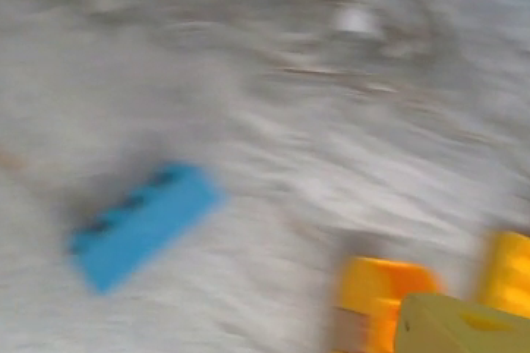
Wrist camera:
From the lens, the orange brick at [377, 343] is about 237mm away.
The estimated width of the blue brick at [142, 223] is 25mm.
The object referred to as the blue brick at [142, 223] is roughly 61mm long.
